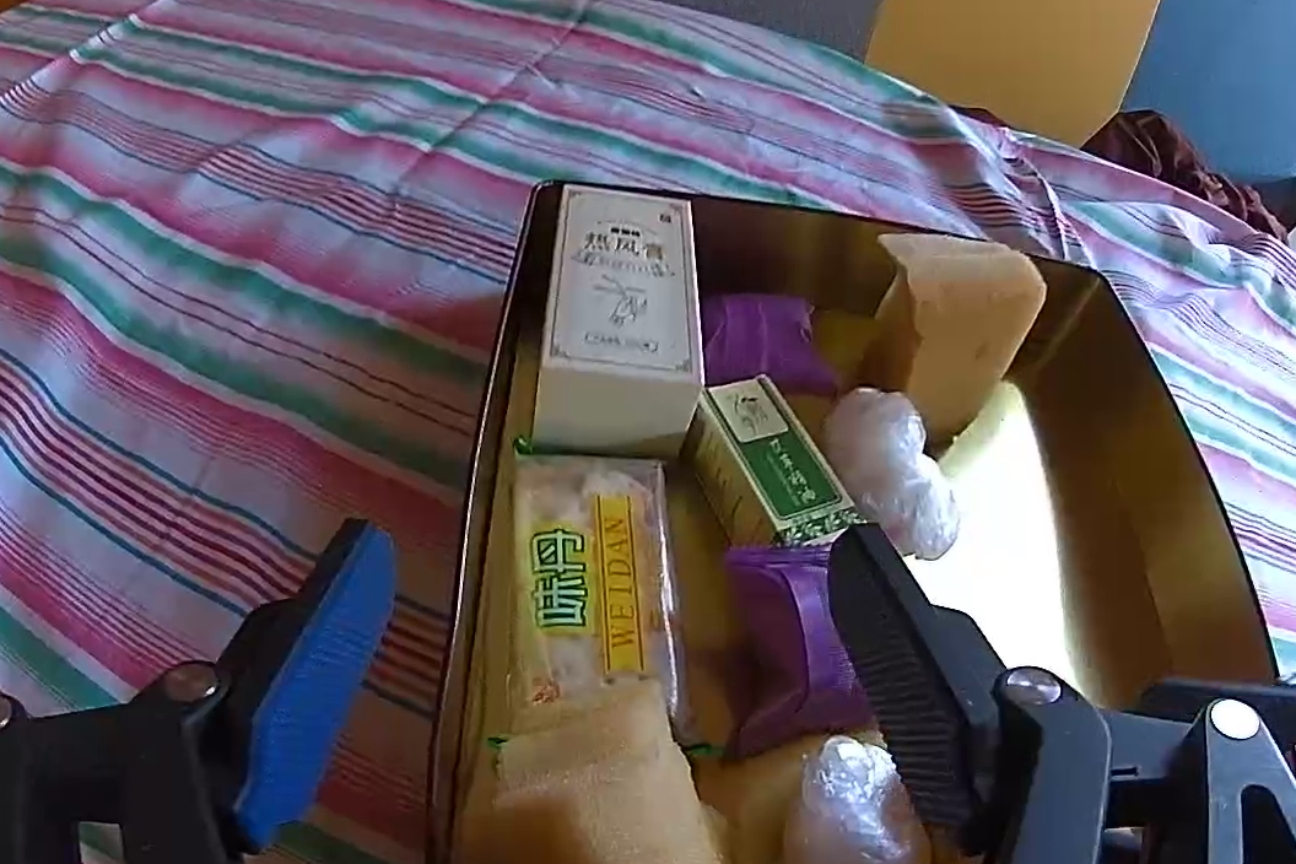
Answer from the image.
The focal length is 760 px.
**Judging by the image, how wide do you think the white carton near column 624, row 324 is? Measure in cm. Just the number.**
5.0

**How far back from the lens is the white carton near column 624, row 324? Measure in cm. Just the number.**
24.5

